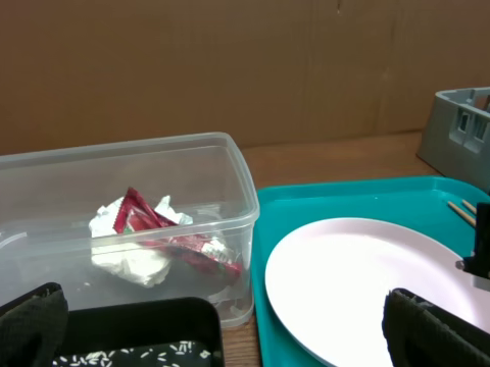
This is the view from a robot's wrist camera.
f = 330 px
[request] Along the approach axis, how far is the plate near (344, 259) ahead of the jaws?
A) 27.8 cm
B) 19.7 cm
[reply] B)
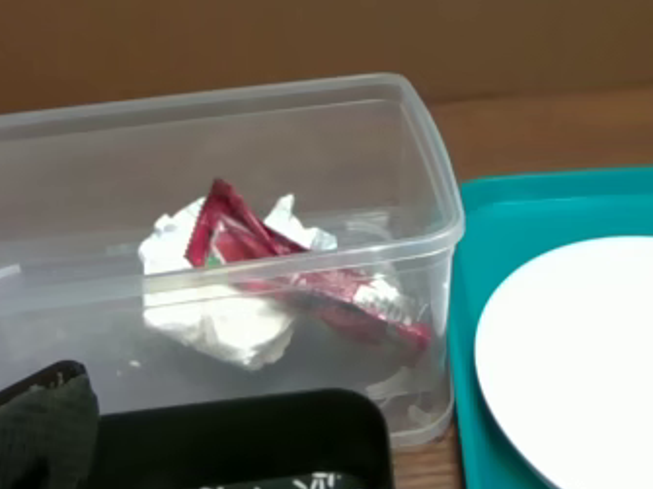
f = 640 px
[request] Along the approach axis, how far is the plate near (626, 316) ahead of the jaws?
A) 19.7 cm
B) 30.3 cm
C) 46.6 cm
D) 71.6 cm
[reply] A)
